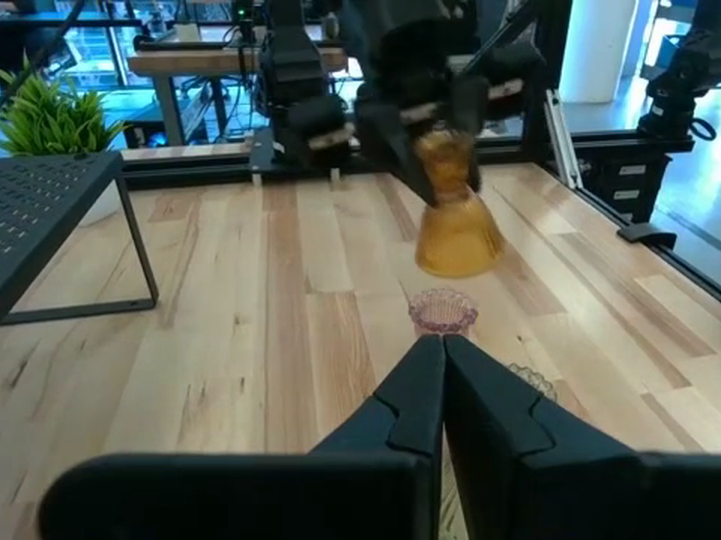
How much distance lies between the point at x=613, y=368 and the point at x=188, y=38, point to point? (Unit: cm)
Straight line: 242 cm.
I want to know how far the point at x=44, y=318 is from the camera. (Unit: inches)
Roughly 18 in.
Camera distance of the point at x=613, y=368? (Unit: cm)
Somewhere near 36 cm.
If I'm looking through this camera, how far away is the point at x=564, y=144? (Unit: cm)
Looks like 70 cm.
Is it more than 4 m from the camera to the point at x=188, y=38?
No.
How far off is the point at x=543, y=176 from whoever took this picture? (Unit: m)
I'd estimate 0.72 m.
